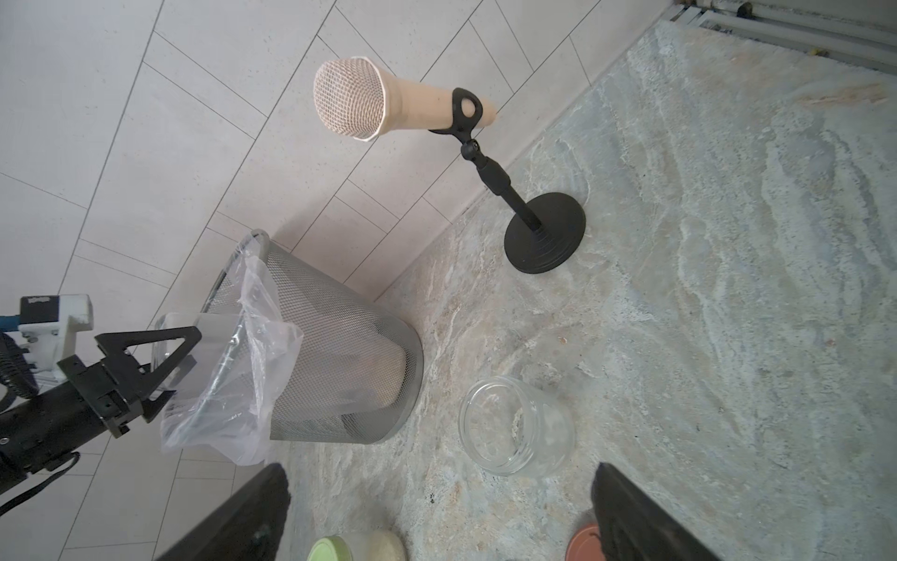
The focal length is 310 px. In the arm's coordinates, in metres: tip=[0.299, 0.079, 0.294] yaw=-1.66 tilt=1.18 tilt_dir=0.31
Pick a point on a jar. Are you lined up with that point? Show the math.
Jar: pixel (378, 544)
Spot straight below the gripper: (664, 498)
Error right in the picture ≈ -0.320 m
Error up in the picture ≈ -0.046 m
Picture right, in the arm's axes = (cos(yaw), sin(yaw)) = (cos(-1.66), sin(-1.66)) = (-0.089, -0.996)
Picture up, in the arm's axes = (-sin(yaw), cos(yaw)) = (0.996, -0.089)
Move = error right · picture right + error up · picture up = -0.320 · (-0.089, -0.996) + (-0.046) · (0.996, -0.089) = (-0.017, 0.323) m
New position = tip + move = (0.299, 0.079) + (-0.017, 0.323) = (0.282, 0.402) m
Length of the move = √((-0.017)² + 0.323²) = 0.323 m
Lined up (within 0.02 m)? 0.323 ≥ 0.02, so no
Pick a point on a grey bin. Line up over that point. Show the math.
Grey bin: pixel (347, 398)
Spot straight below the gripper: (664, 498)
Error right in the picture ≈ -0.321 m
Error up in the picture ≈ 0.113 m
Picture right, in the arm's axes = (cos(yaw), sin(yaw)) = (cos(-1.66), sin(-1.66)) = (-0.089, -0.996)
Picture up, in the arm's axes = (-sin(yaw), cos(yaw)) = (0.996, -0.089)
Move = error right · picture right + error up · picture up = -0.321 · (-0.089, -0.996) + 0.113 · (0.996, -0.089) = (0.141, 0.310) m
New position = tip + move = (0.299, 0.079) + (0.141, 0.310) = (0.440, 0.389) m
Length of the move = √(0.141² + 0.310²) = 0.341 m
Lined up before the move (within 0.02 m)? 0.341 ≥ 0.02, so no
